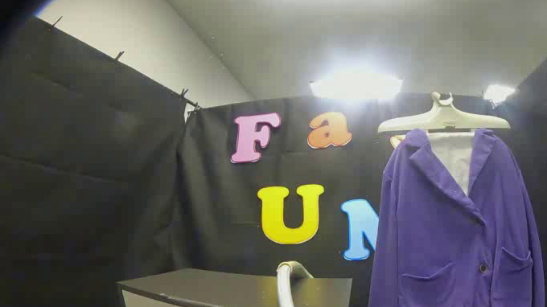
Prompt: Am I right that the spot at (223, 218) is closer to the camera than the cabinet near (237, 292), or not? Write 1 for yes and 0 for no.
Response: 0

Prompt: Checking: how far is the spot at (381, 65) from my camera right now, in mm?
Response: 2465 millimeters

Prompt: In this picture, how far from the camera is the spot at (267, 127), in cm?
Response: 133.9 centimeters

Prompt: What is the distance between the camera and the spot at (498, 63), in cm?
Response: 193.1 centimeters

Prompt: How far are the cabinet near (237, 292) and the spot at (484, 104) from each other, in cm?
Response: 154.4 centimeters

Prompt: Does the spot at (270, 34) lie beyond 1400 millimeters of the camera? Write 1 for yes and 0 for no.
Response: 1

